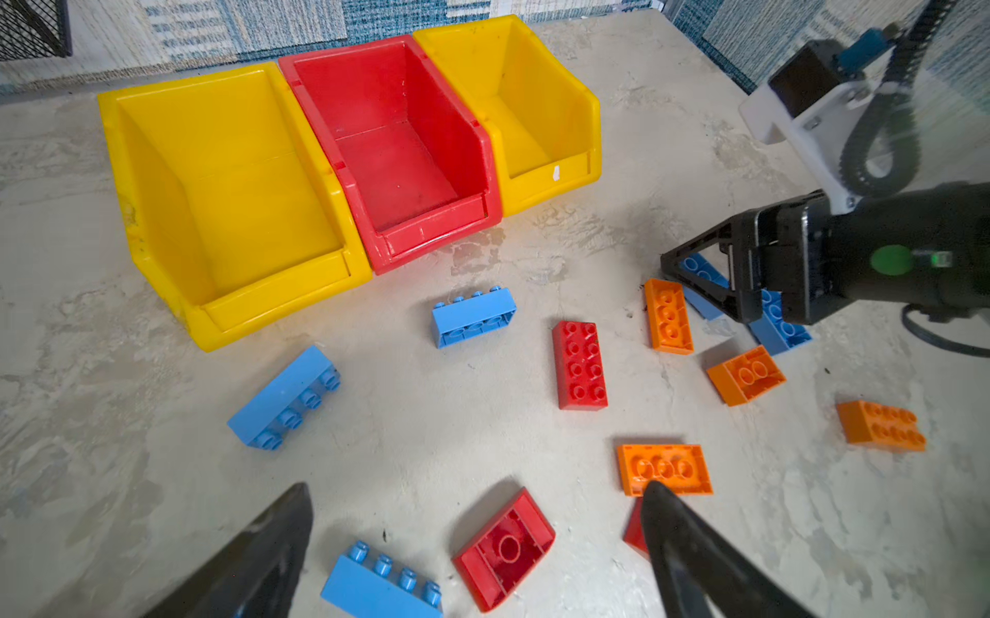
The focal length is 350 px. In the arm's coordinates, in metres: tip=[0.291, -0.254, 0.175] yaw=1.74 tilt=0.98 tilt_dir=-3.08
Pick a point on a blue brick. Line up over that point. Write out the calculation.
Blue brick: at (383, 585)
Going straight down, the gripper lands at: (443, 499)
Offset right in the image ≈ -0.032 m
Offset up in the image ≈ -0.039 m
Image right, in the arm's axes = (cos(yaw), sin(yaw)) = (cos(1.74), sin(1.74)) = (-0.168, 0.986)
Image up, in the arm's axes = (-sin(yaw), cos(yaw)) = (-0.986, -0.168)
Move = offset right × image right + offset up × image up = -0.032 × (-0.168, 0.986) + (-0.039) × (-0.986, -0.168) = (0.044, -0.025) m
Target = tip + move = (0.291, -0.254) + (0.044, -0.025) = (0.335, -0.279) m
Length of the move = √(0.044² + (-0.025)²) = 0.051 m
Already lined up (within 0.02 m)? 0.051 ≥ 0.02, so no
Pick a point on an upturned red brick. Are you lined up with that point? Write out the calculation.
Upturned red brick: at (504, 549)
Going straight down, the gripper lands at: (443, 499)
Offset right in the image ≈ 0.038 m
Offset up in the image ≈ -0.026 m
Image right, in the arm's axes = (cos(yaw), sin(yaw)) = (cos(1.74), sin(1.74)) = (-0.168, 0.986)
Image up, in the arm's axes = (-sin(yaw), cos(yaw)) = (-0.986, -0.168)
Move = offset right × image right + offset up × image up = 0.038 × (-0.168, 0.986) + (-0.026) × (-0.986, -0.168) = (0.019, 0.042) m
Target = tip + move = (0.291, -0.254) + (0.019, 0.042) = (0.310, -0.212) m
Length of the move = √(0.019² + 0.042²) = 0.046 m
Lined up (within 0.02 m)? 0.046 ≥ 0.02, so no
